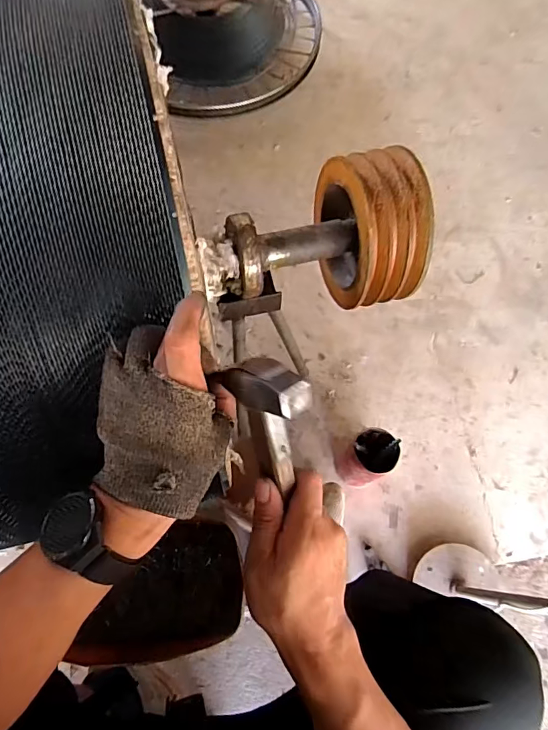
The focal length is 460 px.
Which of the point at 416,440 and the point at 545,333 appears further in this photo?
the point at 545,333

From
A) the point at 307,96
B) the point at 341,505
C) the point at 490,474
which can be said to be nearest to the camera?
the point at 341,505

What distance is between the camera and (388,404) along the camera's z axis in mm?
1019

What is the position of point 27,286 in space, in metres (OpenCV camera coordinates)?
(-0.175, -0.054, 0.319)

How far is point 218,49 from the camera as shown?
53.31 inches

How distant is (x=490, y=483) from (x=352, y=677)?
0.748 metres

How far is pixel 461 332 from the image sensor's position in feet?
3.595

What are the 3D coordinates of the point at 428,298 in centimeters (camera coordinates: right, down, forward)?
(34.7, -14.2, 112.7)

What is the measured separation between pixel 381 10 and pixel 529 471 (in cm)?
141.0

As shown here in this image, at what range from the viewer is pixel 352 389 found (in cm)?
102.2

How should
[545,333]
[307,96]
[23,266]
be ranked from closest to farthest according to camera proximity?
[23,266] < [545,333] < [307,96]

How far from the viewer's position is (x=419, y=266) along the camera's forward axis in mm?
628

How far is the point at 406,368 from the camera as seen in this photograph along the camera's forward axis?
105.8 cm

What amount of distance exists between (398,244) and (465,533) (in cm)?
61.8

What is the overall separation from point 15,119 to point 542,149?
139.5cm

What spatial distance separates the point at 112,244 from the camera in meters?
0.327

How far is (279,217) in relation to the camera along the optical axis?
1.219 metres

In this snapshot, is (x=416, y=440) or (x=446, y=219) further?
(x=446, y=219)

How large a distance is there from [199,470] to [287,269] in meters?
0.864

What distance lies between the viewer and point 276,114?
1334 mm

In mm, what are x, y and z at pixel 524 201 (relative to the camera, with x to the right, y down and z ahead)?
(592, -377, 1228)

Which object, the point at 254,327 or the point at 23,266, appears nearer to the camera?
the point at 23,266

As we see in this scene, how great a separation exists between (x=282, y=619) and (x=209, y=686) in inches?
23.58
